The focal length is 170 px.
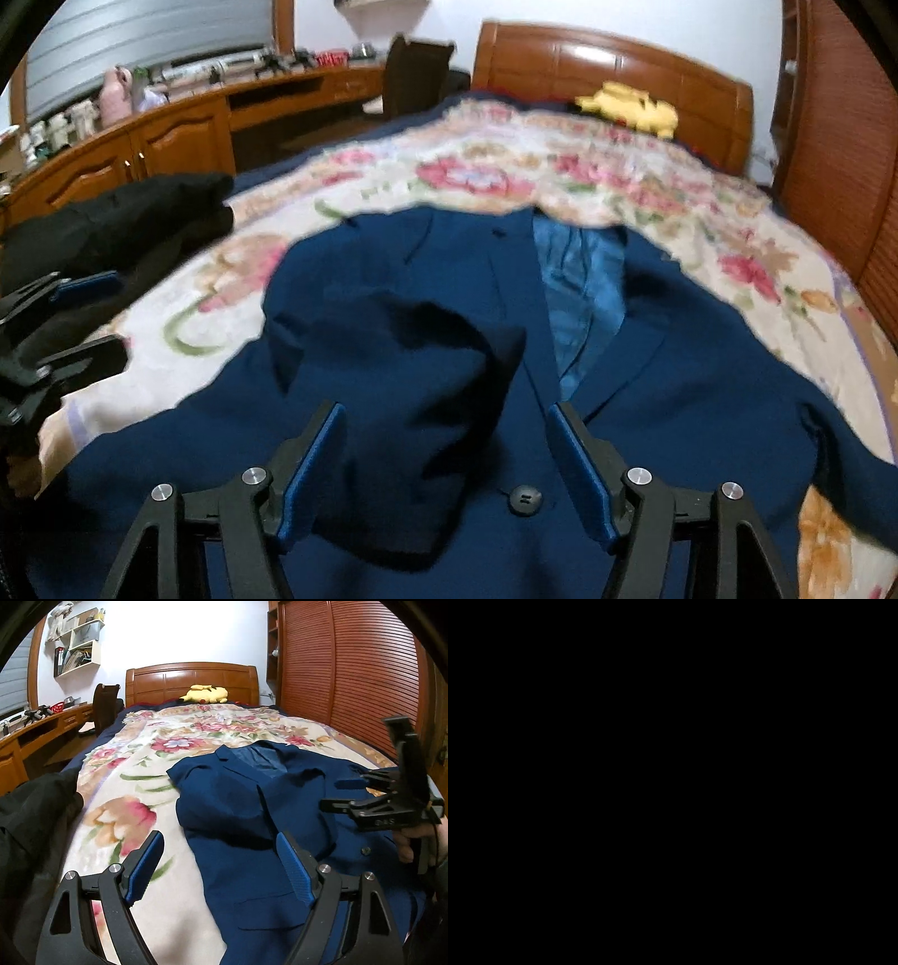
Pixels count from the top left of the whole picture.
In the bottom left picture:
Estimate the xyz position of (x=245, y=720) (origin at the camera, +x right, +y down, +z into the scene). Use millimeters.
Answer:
(142, -391, 921)

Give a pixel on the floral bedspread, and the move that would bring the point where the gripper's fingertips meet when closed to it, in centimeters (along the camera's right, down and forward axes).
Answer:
(134,813), offset (-14.3, 0.6, 13.3)

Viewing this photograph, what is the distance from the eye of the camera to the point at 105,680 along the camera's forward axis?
1180 millimetres

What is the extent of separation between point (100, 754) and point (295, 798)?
0.641 m

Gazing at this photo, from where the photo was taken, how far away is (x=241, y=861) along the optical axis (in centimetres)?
19.2

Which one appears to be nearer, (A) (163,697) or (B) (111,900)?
(B) (111,900)

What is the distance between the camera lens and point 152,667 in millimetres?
1236

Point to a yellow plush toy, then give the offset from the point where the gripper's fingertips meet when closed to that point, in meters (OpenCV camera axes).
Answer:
(205, 694), offset (-0.119, -0.831, 1.158)

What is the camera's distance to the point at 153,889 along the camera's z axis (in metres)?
0.160

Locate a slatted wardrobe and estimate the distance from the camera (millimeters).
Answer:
(349, 684), 649 millimeters

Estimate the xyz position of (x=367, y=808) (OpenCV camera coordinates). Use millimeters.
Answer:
(153, 19, 130)

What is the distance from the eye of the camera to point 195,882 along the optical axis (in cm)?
17.5

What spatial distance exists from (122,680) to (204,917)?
6.182 ft

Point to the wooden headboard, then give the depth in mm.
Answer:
(193,679), 1375 mm

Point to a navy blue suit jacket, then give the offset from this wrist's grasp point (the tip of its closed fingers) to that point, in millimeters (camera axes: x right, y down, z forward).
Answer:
(252, 802), offset (40, -19, 79)

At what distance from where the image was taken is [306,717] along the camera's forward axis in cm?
112.3

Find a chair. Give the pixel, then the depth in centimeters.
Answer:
(105, 704), 83.4 centimeters

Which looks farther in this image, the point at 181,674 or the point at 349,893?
the point at 181,674

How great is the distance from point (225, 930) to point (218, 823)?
126 millimetres

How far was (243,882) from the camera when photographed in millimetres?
168

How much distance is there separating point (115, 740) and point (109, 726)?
1.502ft

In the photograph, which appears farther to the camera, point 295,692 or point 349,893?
point 295,692

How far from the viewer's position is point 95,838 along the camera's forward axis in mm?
210
